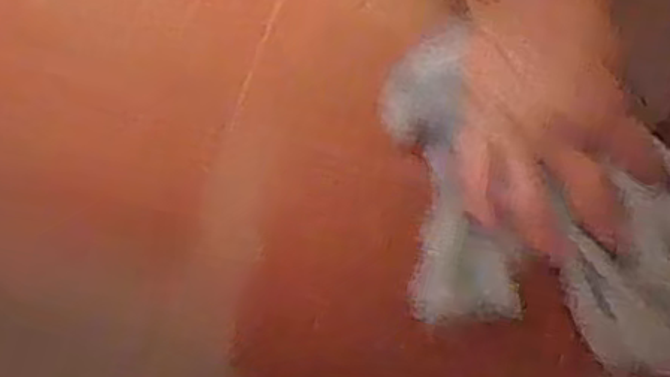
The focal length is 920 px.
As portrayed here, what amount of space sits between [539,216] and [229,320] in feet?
1.901

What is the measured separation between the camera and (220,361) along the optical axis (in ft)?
3.212

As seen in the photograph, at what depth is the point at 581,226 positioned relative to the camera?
1.499ft

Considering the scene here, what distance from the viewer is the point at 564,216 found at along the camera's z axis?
1.504 ft

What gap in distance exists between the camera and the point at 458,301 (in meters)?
0.460

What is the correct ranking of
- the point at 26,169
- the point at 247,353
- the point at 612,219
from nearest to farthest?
the point at 612,219
the point at 26,169
the point at 247,353

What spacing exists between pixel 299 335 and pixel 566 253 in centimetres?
60.8

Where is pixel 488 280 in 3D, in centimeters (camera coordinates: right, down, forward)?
(7.7, 4.6, 46.1)

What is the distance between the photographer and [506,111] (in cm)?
46.2

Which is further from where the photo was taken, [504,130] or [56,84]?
[56,84]

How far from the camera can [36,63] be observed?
0.814m

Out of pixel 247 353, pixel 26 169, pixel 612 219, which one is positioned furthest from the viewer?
pixel 247 353

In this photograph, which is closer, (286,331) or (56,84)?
(56,84)

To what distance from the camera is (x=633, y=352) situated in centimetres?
45.6

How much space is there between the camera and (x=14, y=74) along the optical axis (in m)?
0.793

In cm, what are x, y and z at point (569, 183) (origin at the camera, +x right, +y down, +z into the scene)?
(11.7, -0.3, 45.7)

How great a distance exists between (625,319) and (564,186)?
0.240 ft

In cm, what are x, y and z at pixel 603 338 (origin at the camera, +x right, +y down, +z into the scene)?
(13.6, 7.6, 46.1)

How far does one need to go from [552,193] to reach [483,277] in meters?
0.054

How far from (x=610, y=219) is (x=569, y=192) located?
0.081 ft

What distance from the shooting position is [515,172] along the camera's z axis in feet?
1.512

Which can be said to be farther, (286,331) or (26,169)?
(286,331)
